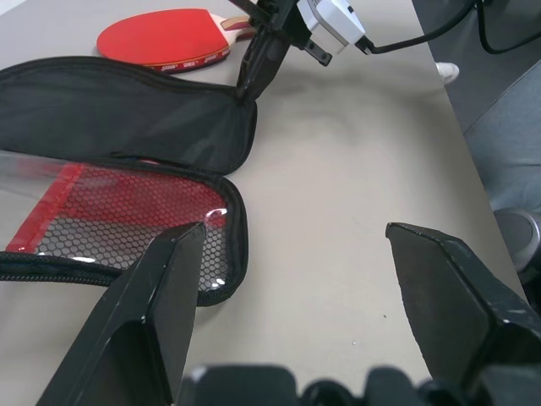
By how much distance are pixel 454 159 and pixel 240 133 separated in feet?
0.642

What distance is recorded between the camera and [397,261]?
99 mm

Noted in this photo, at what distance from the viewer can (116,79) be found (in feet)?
1.190

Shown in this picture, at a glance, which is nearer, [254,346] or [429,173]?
[254,346]

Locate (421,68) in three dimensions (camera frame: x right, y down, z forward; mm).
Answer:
(183, -165, 399)

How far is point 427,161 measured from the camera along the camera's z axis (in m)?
0.295

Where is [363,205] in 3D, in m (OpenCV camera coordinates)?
(0.073, 0.001, 0.262)

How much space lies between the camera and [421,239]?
0.083 m

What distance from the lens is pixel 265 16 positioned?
0.895 feet

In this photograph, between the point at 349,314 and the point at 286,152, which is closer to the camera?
the point at 349,314

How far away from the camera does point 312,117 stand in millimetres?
335

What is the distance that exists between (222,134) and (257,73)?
6.4 cm

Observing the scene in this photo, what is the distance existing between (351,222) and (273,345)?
107 millimetres

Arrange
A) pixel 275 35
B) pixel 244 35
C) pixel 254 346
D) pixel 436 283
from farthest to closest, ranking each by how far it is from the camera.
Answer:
1. pixel 244 35
2. pixel 275 35
3. pixel 254 346
4. pixel 436 283

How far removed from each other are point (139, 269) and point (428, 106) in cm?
36.3

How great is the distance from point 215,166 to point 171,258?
8.65 inches

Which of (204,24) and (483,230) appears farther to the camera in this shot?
(204,24)

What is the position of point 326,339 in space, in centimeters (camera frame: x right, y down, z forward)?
(3.3, 8.0, 19.6)

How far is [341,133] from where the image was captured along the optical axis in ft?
1.051

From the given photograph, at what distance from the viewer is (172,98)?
34.7 centimetres

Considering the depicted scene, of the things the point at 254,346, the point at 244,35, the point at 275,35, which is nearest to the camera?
the point at 254,346

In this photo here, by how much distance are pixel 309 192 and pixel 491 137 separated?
11.00 inches

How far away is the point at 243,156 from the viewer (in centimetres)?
29.3
